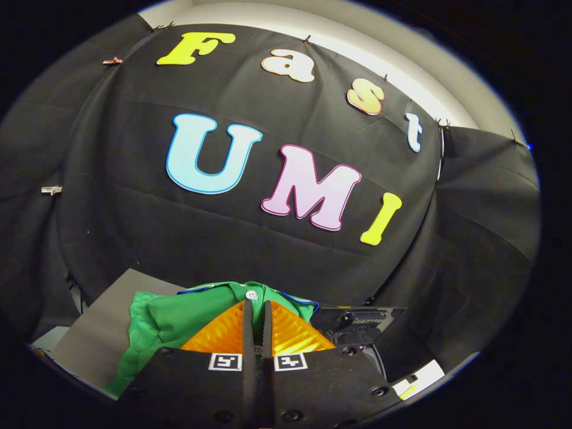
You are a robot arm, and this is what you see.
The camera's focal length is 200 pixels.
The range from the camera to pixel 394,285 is 109 cm.
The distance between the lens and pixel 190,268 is 76 cm.
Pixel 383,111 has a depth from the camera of 82 cm.
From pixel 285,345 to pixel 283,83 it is 92 cm.
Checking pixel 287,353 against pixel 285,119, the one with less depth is pixel 287,353.
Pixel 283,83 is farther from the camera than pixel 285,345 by 57 cm.
